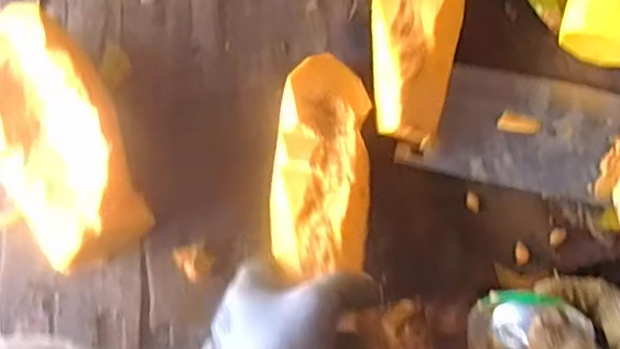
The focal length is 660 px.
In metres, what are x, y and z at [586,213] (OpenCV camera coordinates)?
(0.209, 0.030, 0.483)

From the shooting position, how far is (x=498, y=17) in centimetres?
54.0

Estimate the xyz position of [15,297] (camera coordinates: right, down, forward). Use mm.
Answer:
(-207, 85, 517)

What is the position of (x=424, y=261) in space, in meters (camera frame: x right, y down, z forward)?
(0.087, 0.065, 0.500)

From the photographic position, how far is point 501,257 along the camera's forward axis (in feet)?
1.59

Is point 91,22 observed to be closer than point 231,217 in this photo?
No

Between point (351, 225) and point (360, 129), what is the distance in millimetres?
81

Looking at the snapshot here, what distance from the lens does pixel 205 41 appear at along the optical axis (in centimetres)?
56.8

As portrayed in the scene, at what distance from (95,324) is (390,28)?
0.31 meters

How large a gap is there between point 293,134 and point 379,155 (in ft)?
0.22

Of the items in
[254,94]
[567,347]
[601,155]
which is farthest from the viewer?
[254,94]

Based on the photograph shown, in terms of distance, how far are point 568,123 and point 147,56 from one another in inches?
13.87

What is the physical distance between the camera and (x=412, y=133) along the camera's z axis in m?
0.49

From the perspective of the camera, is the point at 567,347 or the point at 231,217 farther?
the point at 231,217

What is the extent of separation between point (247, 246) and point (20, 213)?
167 mm

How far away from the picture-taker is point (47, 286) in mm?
514

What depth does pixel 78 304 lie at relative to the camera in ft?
1.66

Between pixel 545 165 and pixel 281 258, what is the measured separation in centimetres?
20.8

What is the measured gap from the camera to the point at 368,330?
57.3cm

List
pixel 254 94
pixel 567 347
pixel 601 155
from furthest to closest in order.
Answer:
1. pixel 254 94
2. pixel 601 155
3. pixel 567 347

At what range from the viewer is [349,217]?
18.45 inches

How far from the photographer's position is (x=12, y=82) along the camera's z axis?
548 millimetres

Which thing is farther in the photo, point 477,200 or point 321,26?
point 321,26
